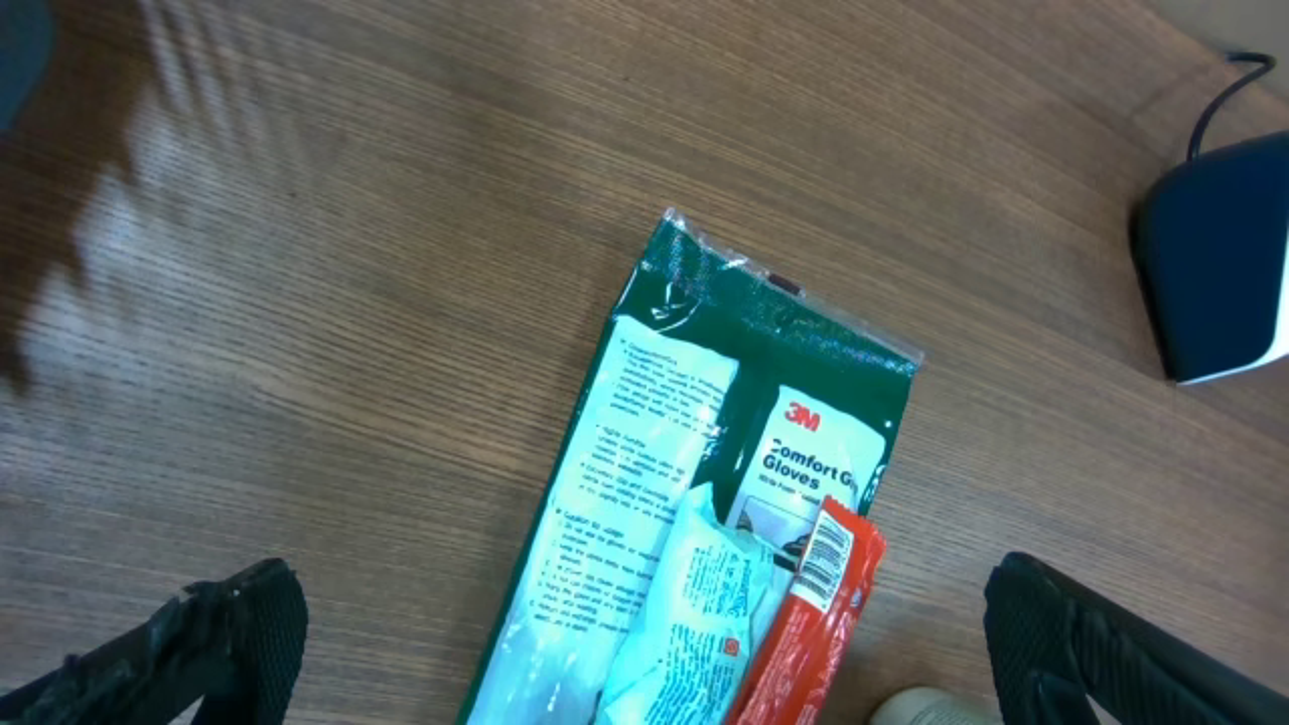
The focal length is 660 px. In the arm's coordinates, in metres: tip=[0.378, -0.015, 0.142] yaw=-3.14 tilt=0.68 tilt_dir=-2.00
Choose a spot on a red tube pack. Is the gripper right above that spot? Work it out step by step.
Red tube pack: at (798, 657)
Where the gripper would land: (510, 516)
Error right in the picture ≈ 0.090 m
Error up in the picture ≈ -0.043 m
Picture right, in the arm's axes = (cos(yaw), sin(yaw)) = (cos(-3.14), sin(-3.14)) = (-1.000, -0.002)
Picture up, in the arm's axes = (-sin(yaw), cos(yaw)) = (0.002, -1.000)
Move = error right · picture right + error up · picture up = 0.090 · (-1.000, -0.002) + (-0.043) · (0.002, -1.000) = (-0.090, 0.043) m
Target = tip + move = (0.378, -0.015) + (-0.090, 0.043) = (0.288, 0.028) m
Length of the move = √((-0.090)² + 0.043²) = 0.100 m
Lined up (within 0.02 m)? 0.100 ≥ 0.02, so no
